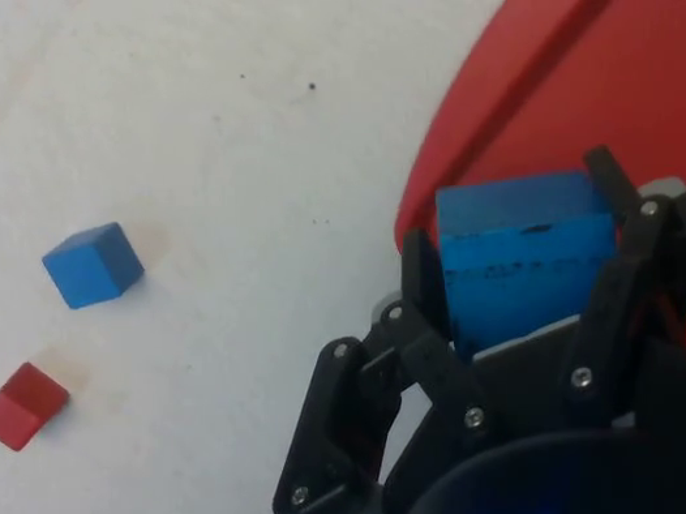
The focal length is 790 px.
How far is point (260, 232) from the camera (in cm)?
38.9
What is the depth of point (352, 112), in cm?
35.9
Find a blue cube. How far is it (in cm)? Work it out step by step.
Pixel: (91, 264)
Edge pixels: (56, 286), (131, 246)
Span in the image = √((131 − 56)² + (286 − 246)²) = 85 px
True span ≈ 3.9 cm
Depth = focal length × true span ÷ span in the image = 790 × 3.9 ÷ 85 = 36.2 cm
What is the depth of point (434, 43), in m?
0.342
